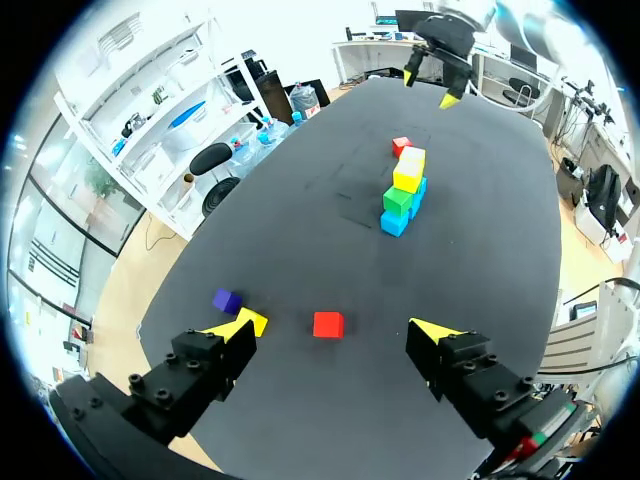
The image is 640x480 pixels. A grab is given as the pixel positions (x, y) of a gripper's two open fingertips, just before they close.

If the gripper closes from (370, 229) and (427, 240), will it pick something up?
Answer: No

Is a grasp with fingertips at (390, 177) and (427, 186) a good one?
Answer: Yes

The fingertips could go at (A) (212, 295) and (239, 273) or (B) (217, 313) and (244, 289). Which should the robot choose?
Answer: B

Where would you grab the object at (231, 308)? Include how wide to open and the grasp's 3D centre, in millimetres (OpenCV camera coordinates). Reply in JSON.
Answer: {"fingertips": [[225, 326], [235, 281]], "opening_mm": 77, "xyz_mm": [-158, 94, 300]}

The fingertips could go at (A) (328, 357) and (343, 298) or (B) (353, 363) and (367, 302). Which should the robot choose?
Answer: A

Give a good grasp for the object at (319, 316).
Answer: [[311, 326], [352, 326]]

